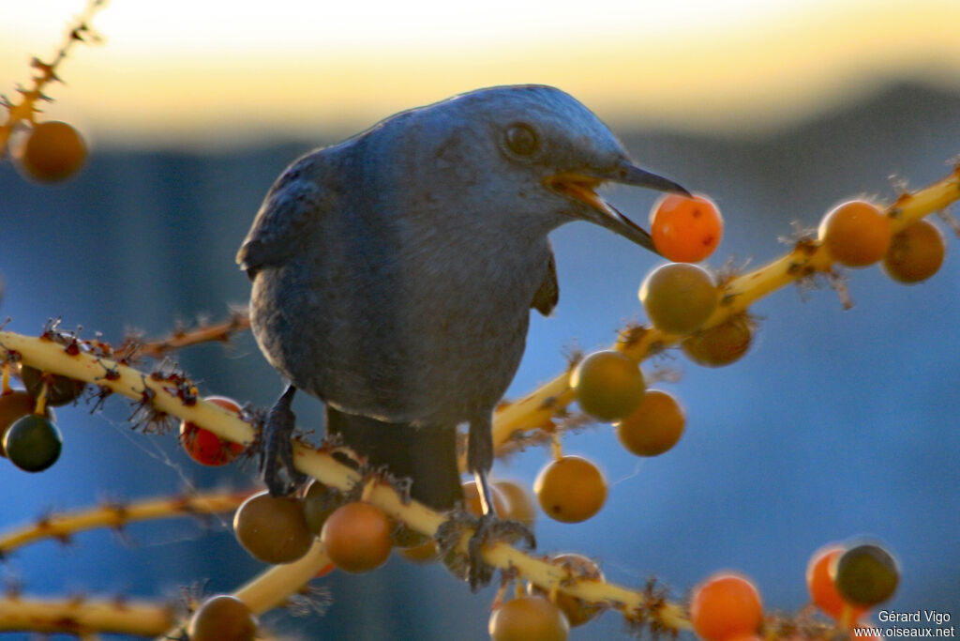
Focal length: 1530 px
- depth of the bird @ (425, 273)
- 13.7 inches
- Which is closer: the spot at pixel (827, 263), the spot at pixel (87, 271)?
- The spot at pixel (827, 263)
- How far does the spot at pixel (567, 205) lie from the point of view of this shot?
- 12.9 inches
